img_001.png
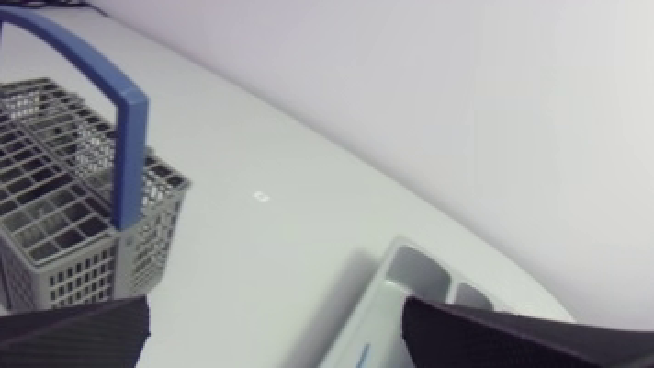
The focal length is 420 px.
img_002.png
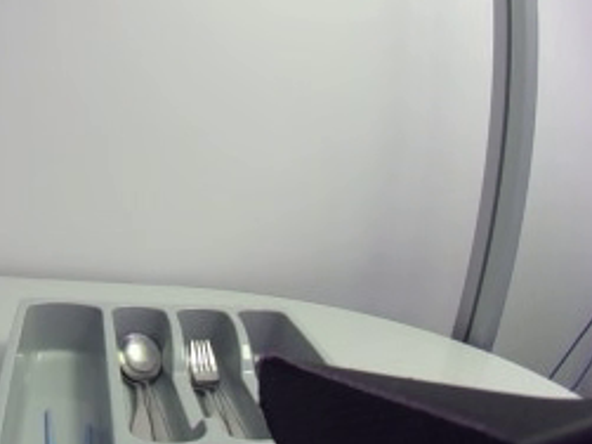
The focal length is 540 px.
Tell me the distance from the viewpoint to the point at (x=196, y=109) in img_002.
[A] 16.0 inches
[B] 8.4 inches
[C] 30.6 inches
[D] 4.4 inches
C
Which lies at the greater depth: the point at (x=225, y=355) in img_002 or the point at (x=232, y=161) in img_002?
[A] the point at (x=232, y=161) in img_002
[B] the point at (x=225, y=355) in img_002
A
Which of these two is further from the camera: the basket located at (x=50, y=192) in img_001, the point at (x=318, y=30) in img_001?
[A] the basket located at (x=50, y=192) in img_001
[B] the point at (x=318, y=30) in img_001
B
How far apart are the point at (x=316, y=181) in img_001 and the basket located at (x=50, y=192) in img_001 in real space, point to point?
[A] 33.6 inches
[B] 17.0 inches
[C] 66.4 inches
B
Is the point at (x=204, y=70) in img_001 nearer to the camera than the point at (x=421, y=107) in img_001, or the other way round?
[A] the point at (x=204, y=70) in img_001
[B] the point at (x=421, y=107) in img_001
B
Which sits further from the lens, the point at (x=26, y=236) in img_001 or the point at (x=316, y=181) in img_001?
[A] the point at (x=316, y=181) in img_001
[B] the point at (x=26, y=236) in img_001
A
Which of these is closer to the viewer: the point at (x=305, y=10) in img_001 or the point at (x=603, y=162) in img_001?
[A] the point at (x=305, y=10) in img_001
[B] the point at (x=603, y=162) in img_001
B
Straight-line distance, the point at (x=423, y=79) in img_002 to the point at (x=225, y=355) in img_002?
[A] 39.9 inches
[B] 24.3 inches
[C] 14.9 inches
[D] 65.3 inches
B
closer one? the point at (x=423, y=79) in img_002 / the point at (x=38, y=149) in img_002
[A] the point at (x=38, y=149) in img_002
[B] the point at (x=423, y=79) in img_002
A
